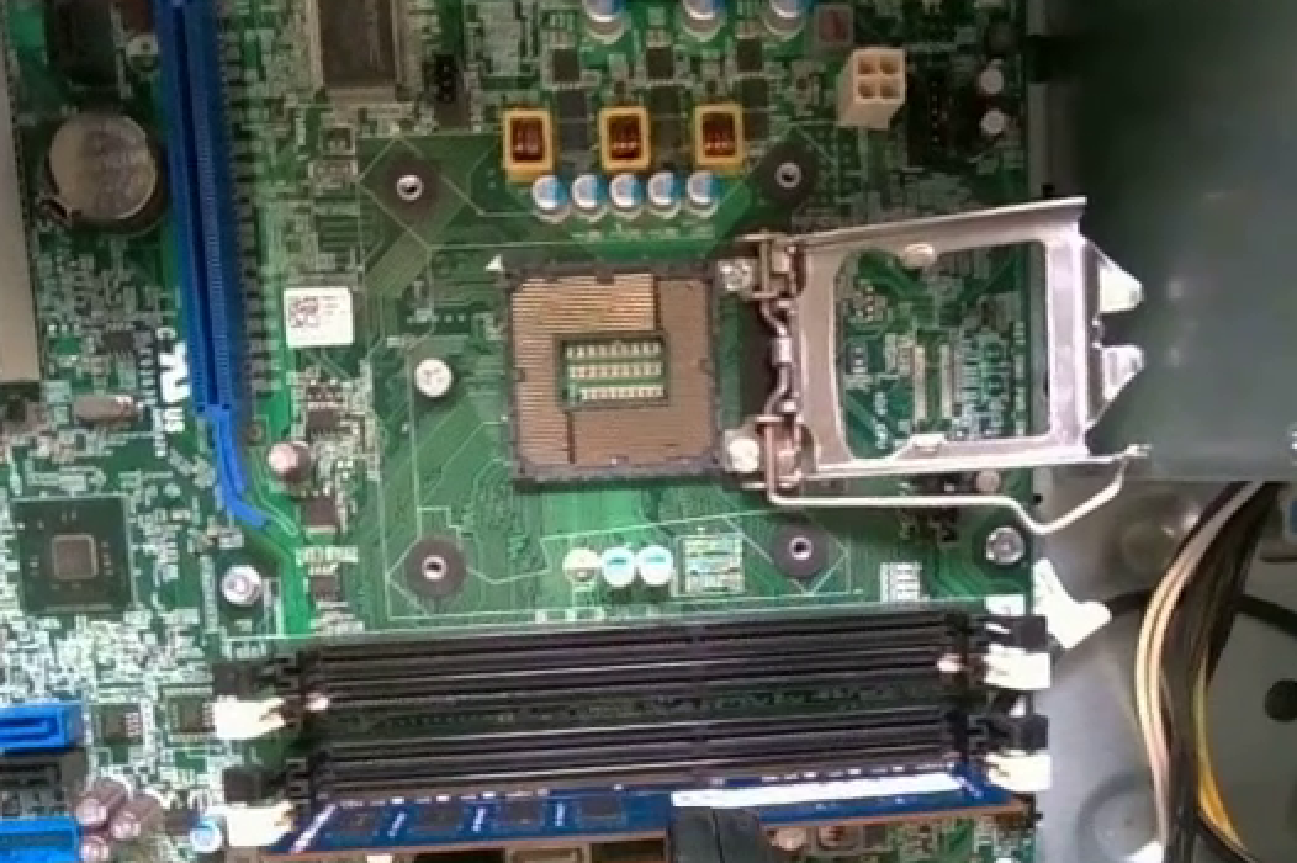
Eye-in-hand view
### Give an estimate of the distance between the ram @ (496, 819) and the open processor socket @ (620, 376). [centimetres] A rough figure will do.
9 cm

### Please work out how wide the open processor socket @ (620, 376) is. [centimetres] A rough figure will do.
4 cm

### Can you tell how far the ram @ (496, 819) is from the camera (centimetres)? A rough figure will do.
19 cm

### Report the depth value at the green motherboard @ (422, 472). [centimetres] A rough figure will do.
20 cm

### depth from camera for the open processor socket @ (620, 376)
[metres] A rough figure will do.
0.19 m

